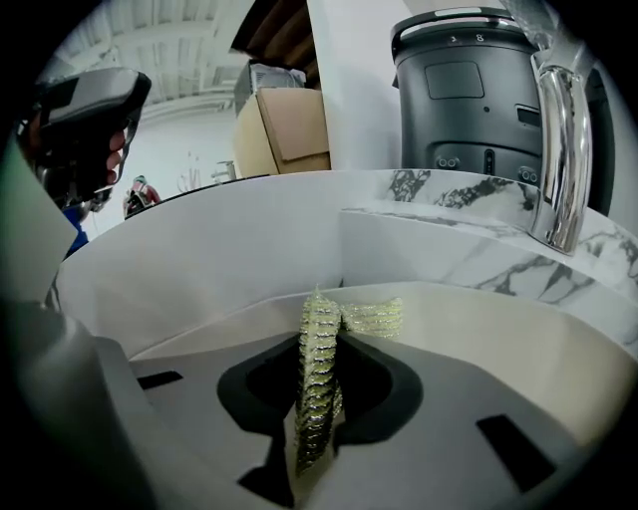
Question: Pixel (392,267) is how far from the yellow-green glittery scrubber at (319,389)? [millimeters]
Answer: 112

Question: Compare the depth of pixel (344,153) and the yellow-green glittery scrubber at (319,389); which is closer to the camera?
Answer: yellow-green glittery scrubber at (319,389)

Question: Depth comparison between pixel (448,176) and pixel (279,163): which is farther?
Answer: pixel (279,163)

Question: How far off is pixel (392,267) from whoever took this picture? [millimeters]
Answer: 130

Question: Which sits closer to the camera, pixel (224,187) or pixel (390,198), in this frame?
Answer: pixel (224,187)

